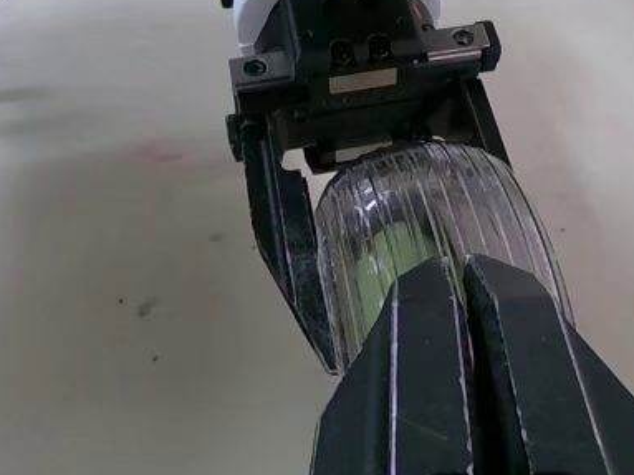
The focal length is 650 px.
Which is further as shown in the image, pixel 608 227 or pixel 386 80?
pixel 608 227

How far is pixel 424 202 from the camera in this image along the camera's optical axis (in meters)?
0.128

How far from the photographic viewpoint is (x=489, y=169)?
0.131 metres

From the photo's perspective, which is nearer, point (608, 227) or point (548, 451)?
point (548, 451)

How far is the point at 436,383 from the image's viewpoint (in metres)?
0.064

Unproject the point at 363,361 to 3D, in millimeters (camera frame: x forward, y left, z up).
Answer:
(70, -5, -14)

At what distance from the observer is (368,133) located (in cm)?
19.2

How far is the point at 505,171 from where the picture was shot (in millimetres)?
132

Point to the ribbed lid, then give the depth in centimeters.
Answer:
[434,211], 12.6 centimeters

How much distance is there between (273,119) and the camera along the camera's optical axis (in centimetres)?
17.5

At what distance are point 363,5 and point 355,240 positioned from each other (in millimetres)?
71

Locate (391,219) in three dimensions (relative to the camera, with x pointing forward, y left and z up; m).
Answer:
(0.128, -0.015, 0.004)

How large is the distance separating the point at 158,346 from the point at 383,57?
134mm

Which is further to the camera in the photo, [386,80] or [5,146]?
[5,146]

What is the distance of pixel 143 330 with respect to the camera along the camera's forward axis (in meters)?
0.241

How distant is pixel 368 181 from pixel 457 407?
7.9cm

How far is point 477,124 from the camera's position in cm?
17.5
